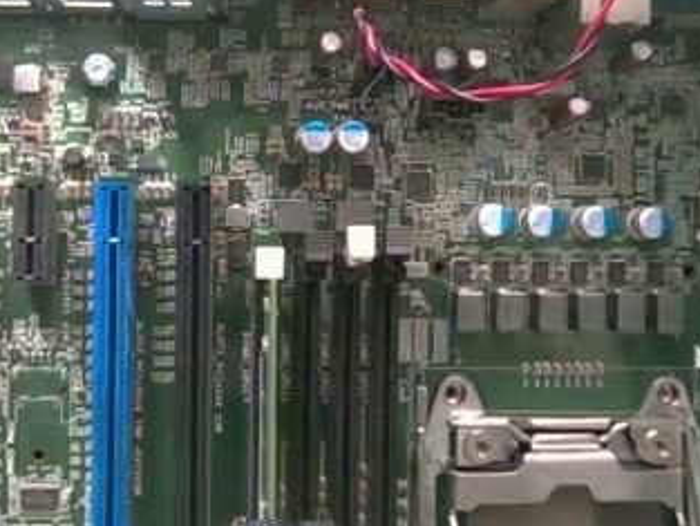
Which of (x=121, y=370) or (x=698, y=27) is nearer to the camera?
(x=121, y=370)

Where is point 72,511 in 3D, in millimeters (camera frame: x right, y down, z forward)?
(-72, 64, 223)

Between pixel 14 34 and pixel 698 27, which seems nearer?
pixel 14 34

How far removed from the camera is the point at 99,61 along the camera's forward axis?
22.0 centimetres

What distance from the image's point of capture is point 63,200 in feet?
0.725

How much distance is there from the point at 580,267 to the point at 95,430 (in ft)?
0.433

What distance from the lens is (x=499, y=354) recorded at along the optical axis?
0.780 ft

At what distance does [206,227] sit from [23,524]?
9.0 cm

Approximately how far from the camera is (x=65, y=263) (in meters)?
0.221

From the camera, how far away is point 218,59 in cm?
22.5

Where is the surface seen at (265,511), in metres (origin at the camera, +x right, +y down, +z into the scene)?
(-0.022, 0.062, 0.222)

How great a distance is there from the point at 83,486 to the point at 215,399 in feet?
0.134

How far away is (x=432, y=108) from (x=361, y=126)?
22 mm

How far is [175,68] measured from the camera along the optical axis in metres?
0.224

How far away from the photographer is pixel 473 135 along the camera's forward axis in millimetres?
235

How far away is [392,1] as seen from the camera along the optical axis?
222 mm

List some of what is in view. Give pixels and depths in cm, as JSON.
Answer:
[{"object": "empty processor socket", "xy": [560, 511], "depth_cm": 23.8}]
